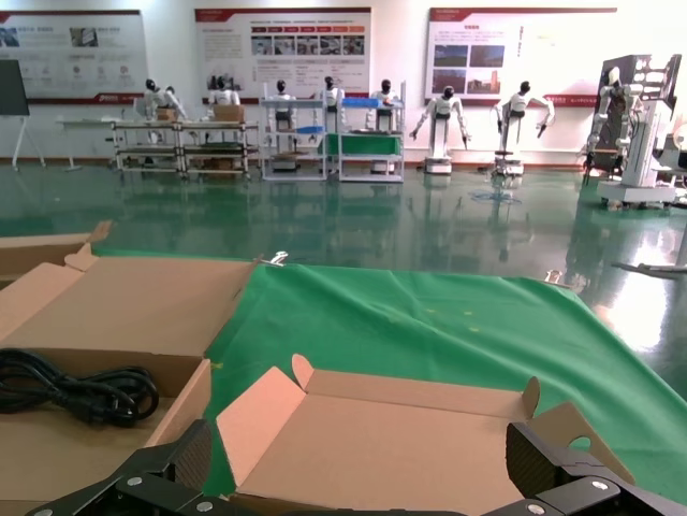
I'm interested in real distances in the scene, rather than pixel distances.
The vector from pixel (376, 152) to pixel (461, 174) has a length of 1.25 meters.
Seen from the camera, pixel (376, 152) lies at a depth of 5.16 meters.
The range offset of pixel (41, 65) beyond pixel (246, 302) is 5.32 meters.
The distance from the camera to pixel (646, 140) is 3.86 meters.
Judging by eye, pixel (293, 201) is 4.35 meters from the camera.
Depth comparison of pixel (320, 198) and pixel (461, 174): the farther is pixel (461, 174).
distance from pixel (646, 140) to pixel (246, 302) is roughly 4.50 meters
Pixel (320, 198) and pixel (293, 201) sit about 0.30 meters from each other.
